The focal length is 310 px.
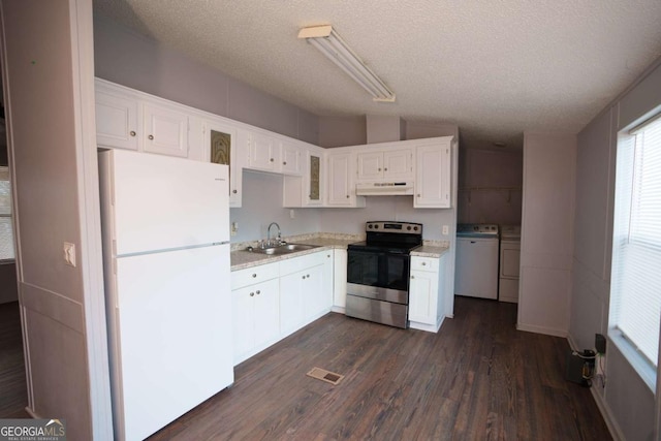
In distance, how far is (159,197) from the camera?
5.97 feet

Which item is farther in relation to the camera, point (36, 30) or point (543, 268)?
point (543, 268)

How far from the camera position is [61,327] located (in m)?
1.73

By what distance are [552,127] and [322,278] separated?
2.95 metres

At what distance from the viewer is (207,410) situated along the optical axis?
2137 millimetres

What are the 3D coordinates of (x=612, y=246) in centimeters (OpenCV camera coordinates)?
(192, 18, 211)

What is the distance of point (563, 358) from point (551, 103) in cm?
230

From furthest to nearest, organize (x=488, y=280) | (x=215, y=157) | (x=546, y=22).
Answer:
(x=488, y=280) > (x=215, y=157) > (x=546, y=22)

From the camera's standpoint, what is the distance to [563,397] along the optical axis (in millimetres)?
2314

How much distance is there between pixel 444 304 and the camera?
3.87m

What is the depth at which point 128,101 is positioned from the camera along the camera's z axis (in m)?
2.12

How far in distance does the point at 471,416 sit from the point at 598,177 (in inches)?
82.9

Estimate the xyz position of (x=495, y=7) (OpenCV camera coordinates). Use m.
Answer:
(0.82, -1.05, 1.53)

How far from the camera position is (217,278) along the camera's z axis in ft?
7.20

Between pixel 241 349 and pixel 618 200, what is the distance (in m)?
3.05

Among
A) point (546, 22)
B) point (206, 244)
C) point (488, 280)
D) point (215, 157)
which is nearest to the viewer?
point (546, 22)

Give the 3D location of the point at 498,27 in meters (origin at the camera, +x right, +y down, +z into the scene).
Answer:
(0.91, -1.05, 1.68)

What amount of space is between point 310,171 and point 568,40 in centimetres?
280

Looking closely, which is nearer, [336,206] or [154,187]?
[154,187]

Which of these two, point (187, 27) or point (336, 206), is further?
point (336, 206)

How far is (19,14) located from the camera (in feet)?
5.75

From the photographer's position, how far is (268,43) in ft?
7.52

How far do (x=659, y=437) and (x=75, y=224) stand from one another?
2964mm
